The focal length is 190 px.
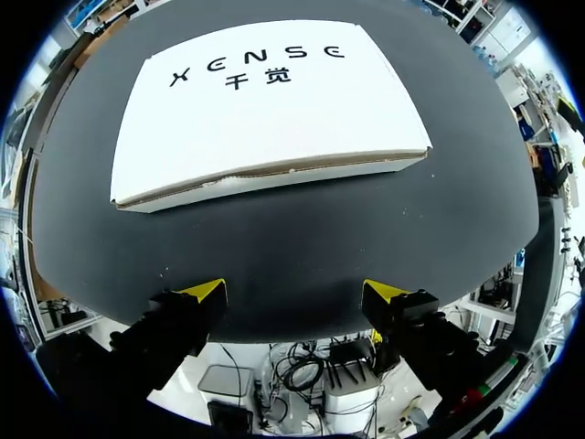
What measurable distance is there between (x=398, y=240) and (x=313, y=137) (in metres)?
0.095

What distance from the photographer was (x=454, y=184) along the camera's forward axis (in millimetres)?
132

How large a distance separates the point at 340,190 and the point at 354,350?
93.2 cm

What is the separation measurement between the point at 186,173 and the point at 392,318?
0.375ft

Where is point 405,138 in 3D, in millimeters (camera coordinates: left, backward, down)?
(-62, -89, -43)

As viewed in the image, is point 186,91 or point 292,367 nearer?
point 186,91

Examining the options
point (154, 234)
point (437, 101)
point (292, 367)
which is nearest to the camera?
point (154, 234)

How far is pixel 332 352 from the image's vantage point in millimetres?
725

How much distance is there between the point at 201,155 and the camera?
0.082m

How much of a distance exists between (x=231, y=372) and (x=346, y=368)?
1.766 feet

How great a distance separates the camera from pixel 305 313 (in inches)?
4.60

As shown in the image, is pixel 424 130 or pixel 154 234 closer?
pixel 424 130

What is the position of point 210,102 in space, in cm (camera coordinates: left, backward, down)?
(4.5, -8.5, -6.1)

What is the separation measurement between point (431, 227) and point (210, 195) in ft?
0.537

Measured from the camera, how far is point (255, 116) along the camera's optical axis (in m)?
0.085

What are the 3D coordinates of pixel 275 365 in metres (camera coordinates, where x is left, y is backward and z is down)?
(0.087, -0.695, 0.697)

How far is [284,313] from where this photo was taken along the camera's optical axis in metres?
0.116

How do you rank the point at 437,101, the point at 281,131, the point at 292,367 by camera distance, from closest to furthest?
the point at 281,131 < the point at 437,101 < the point at 292,367

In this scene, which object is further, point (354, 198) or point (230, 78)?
point (354, 198)

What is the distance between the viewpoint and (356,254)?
0.401 ft

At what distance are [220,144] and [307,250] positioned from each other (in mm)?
80

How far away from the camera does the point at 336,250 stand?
0.122 m

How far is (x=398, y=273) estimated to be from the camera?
4.83 inches
